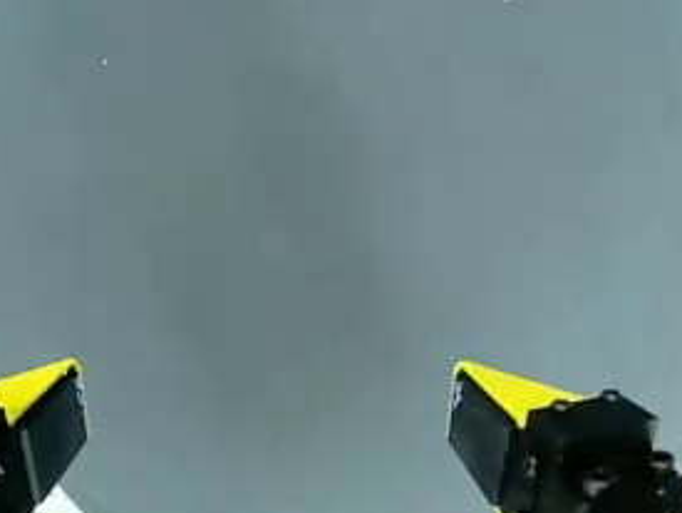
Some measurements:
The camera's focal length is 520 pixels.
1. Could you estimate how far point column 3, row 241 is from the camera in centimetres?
28.0 cm.
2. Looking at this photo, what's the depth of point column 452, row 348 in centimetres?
33.9 cm.
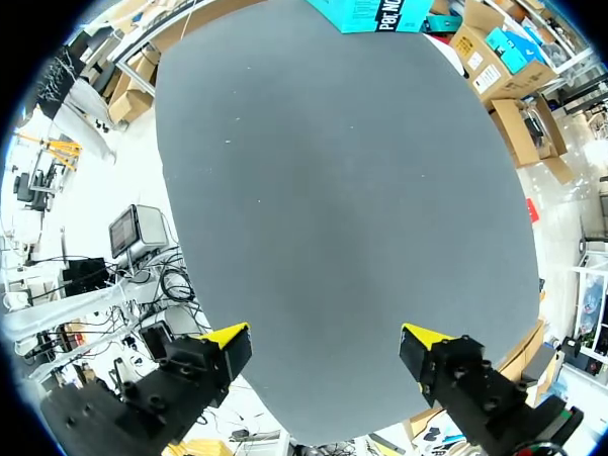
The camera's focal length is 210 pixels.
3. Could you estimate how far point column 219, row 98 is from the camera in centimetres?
33.6 cm.
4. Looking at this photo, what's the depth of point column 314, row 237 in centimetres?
30.4 cm.
